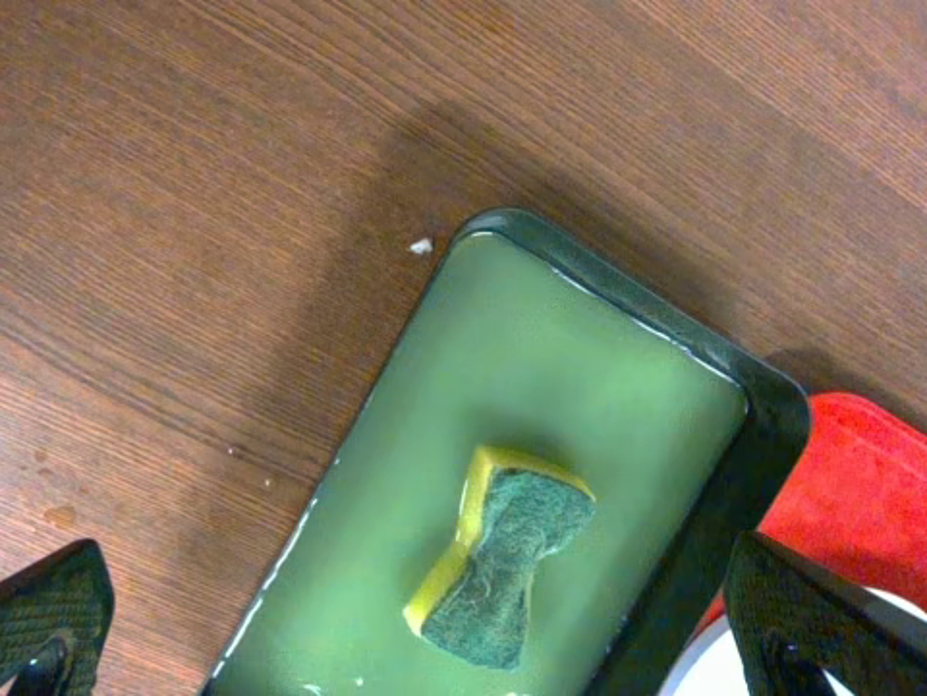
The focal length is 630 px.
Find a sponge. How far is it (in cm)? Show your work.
Position in the image: (526, 505)
Edges: (456, 654), (544, 460)
Span in the image = √((544 - 456)² + (654 - 460)²) = 213 px
Actual span ≈ 9.5 cm
Distance = focal length · actual span / span in the image = 630 · 9.5 / 213 = 28.1 cm
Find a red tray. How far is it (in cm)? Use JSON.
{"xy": [887, 509], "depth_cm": 34.0}
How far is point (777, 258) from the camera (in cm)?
31.4
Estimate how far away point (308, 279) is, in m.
0.28
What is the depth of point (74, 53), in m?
0.25
